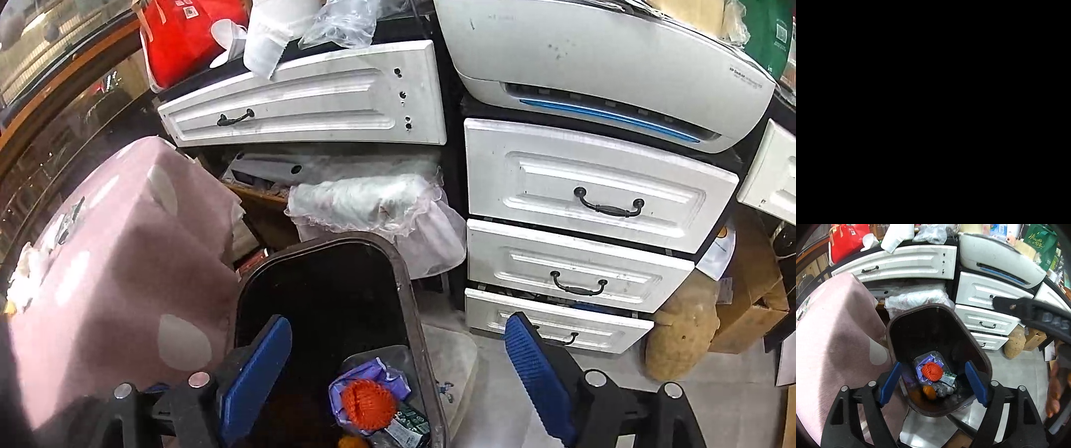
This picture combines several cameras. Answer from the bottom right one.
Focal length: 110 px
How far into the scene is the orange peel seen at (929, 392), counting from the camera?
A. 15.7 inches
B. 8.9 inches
A
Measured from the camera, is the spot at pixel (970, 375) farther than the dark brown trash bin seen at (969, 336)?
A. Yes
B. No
B
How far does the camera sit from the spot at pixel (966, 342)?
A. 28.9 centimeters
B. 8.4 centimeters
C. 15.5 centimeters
A
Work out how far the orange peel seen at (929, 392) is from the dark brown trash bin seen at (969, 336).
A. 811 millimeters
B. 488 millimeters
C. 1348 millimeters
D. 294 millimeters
D
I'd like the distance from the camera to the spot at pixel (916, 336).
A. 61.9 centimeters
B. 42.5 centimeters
B
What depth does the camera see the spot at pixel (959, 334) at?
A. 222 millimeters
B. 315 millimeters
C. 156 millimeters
B
